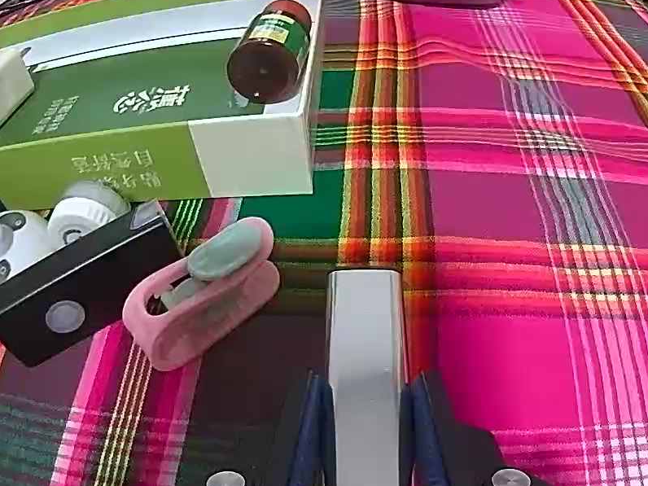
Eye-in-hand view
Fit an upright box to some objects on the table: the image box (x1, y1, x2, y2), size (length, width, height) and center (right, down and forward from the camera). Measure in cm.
1. pink clip: [123, 219, 280, 370]; [4.8, 1.7, 1.9]; [-3.1, 1.7, 13.9] cm

